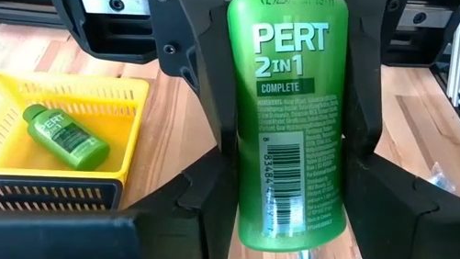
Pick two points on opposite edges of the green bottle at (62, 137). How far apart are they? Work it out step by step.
True size ≈ 3.7 cm
Edges: (52, 152), (75, 121)
Size in the image = √((75 - 52)² + (152 - 121)²) = 39 px
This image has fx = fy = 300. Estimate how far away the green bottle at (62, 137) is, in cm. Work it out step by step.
Distance = focal length · true size / size in the image = 300 · 3.7 / 39 = 28.5 cm
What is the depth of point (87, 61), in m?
0.400
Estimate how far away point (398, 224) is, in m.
0.066
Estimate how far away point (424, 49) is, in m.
0.164
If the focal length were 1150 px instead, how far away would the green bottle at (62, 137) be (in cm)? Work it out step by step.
Distance = focal length · true size / size in the image = 1150 · 3.7 / 39 = 109.1 cm
